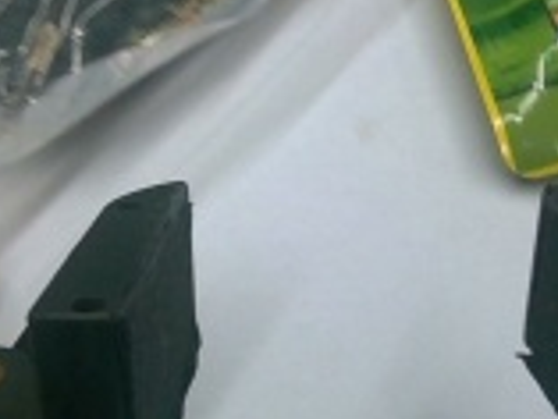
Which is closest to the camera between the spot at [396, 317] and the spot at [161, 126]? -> The spot at [396, 317].
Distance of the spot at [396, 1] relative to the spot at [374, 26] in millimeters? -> 14 millimetres.
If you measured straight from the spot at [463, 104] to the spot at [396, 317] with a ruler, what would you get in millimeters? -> 71 millimetres.
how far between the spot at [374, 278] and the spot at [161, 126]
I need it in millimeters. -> 76 millimetres.
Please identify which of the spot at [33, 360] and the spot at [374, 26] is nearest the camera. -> The spot at [33, 360].
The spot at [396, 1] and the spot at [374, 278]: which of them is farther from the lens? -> The spot at [396, 1].
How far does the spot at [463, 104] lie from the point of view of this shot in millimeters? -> 207 millimetres.
